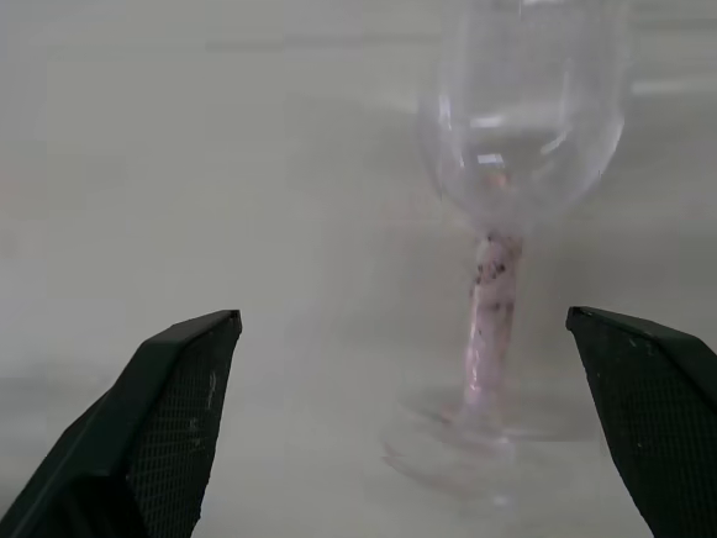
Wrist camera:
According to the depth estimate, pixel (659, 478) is 7.2 cm from the camera.
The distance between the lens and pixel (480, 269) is 17.3 cm.
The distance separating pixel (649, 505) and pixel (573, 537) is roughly 12.0 cm.
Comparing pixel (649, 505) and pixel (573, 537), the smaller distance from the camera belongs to pixel (649, 505).
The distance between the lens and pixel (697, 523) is 6.4 cm.
